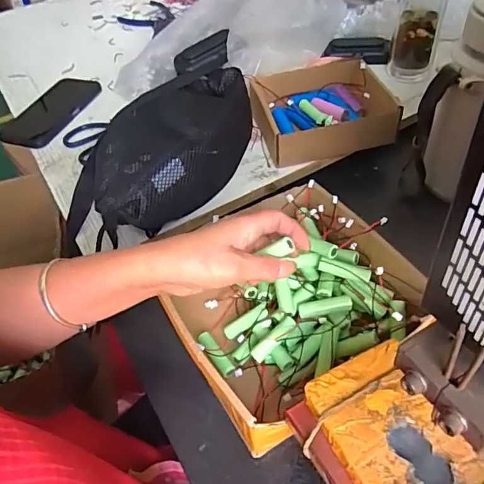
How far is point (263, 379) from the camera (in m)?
0.399
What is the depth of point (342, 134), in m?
0.574
